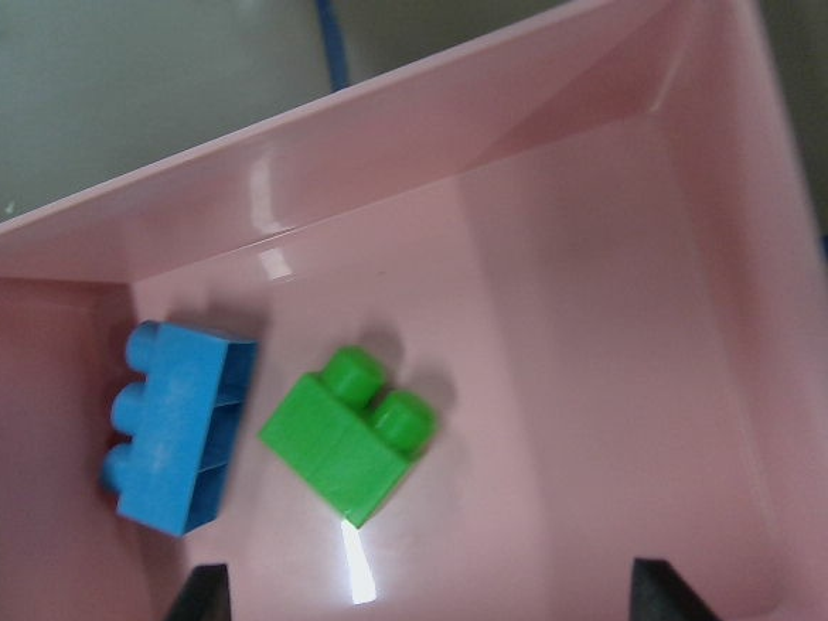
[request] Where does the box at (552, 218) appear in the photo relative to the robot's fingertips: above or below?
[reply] Above
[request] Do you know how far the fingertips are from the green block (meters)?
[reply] 0.130 meters
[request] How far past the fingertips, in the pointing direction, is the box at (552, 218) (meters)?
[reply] 0.151 meters
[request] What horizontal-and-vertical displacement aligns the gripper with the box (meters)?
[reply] Right 0.067 meters / up 0.097 meters
